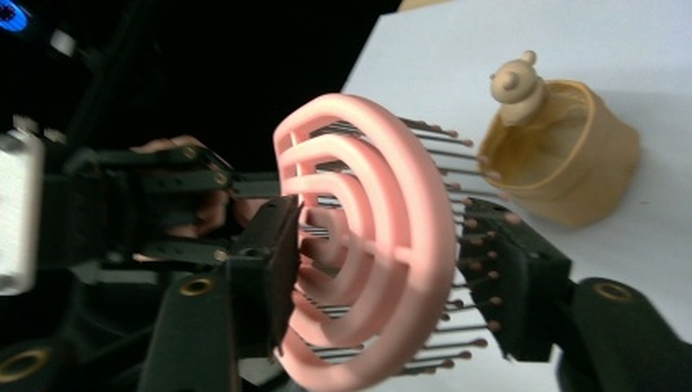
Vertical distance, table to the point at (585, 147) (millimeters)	74
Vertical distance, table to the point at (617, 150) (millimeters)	40
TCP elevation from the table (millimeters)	195
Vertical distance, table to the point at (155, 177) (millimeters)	239
